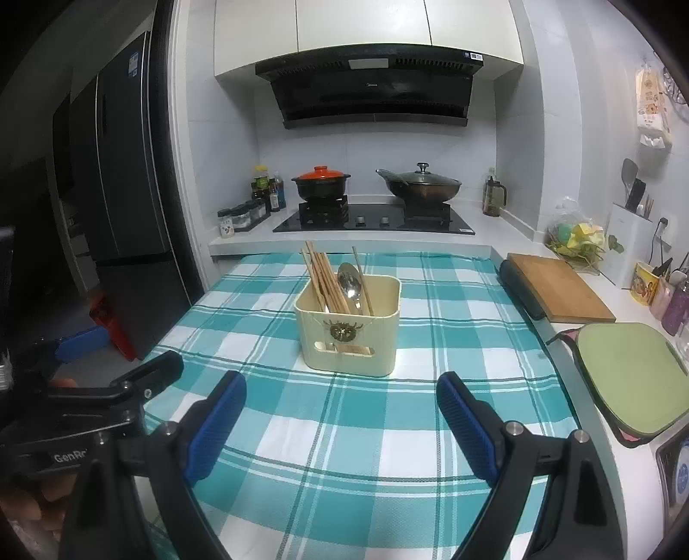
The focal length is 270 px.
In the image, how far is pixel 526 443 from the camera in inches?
2.52

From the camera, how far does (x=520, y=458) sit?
58 mm

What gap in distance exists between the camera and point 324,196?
1.020 m

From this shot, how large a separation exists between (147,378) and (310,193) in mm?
1023

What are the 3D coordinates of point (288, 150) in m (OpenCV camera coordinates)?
(-0.274, -0.780, 1.223)

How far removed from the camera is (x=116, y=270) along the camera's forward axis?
3.458 ft

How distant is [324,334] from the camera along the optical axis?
400 mm

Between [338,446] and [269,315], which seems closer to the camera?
[338,446]

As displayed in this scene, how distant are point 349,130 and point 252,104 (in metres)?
0.550

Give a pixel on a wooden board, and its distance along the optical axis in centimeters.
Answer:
[558,289], 46.0 centimeters

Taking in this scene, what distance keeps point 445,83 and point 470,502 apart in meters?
1.308

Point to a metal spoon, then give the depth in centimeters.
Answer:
(350, 278), 46.3 centimeters

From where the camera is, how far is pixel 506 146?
899 mm

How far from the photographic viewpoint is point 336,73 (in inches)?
31.87

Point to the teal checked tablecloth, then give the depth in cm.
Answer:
[345,431], 34.1 cm

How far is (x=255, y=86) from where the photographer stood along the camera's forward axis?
102.5 centimetres

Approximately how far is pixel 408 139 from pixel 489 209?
520 millimetres

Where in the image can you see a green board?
(629, 375)

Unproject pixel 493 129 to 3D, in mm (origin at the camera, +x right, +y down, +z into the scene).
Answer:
(771, -849, 965)

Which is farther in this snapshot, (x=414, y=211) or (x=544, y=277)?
(x=414, y=211)

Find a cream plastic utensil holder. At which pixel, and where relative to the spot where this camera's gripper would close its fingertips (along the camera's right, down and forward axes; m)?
[351, 330], offset (0.015, 0.010, 0.251)

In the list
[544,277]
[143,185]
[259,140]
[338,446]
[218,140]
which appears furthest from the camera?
[259,140]
